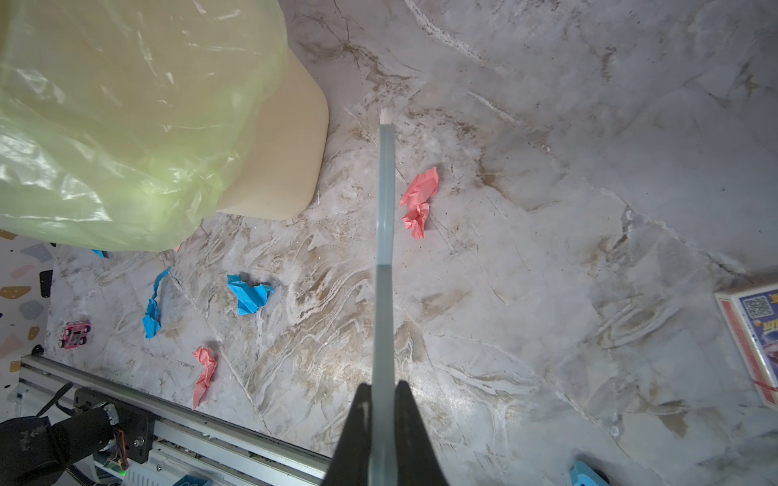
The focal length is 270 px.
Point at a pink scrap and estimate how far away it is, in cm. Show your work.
Location: (418, 201)
Endpoints: (409, 229), (426, 171)
Span in pixels = sqrt((426 - 409)^2 + (229 - 171)^2) = 60 px
Physical span: about 6.6 cm
Distance from the camera = focal length * physical span / span in pixels = 270 * 6.6 / 60 = 29.7 cm
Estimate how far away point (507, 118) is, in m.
0.30
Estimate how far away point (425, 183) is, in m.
0.31
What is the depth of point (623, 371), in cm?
25.3
